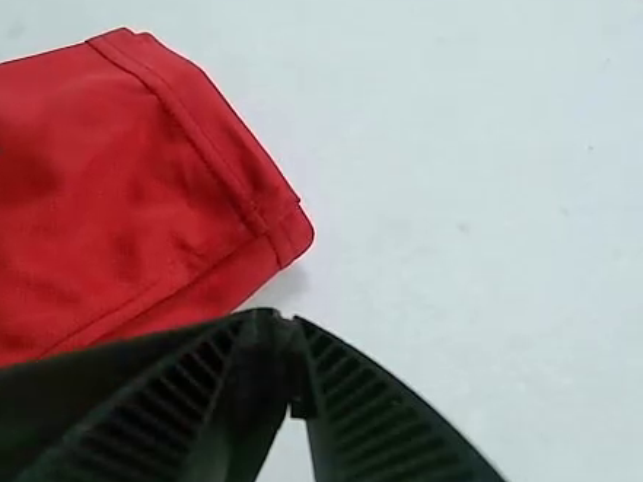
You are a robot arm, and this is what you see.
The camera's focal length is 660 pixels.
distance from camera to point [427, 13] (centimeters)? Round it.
Depth: 34 centimeters.

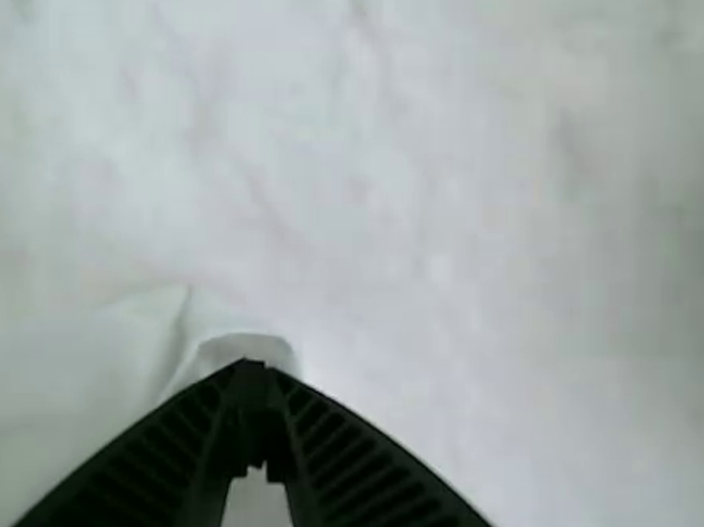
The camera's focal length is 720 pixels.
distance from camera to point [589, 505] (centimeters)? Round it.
Depth: 13 centimeters.

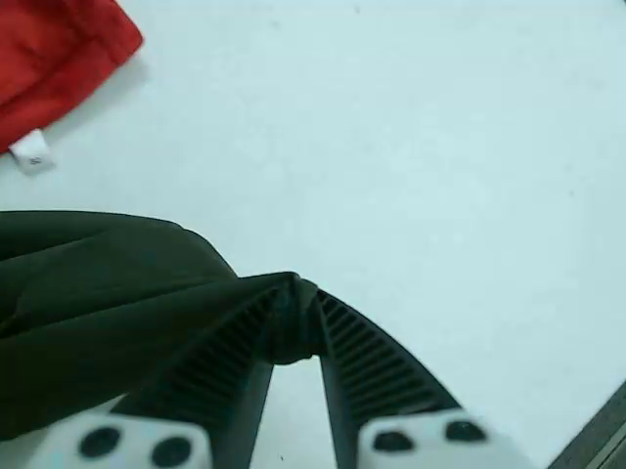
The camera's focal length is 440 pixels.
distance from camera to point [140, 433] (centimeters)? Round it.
Depth: 7 centimeters.

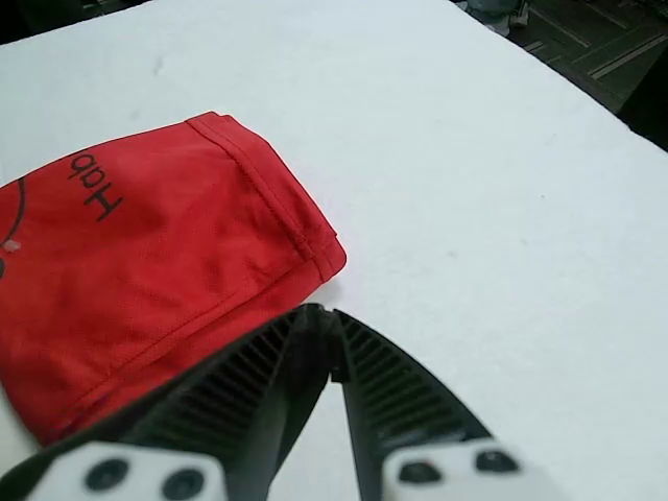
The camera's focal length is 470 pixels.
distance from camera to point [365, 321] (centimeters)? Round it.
Depth: 25 centimeters.

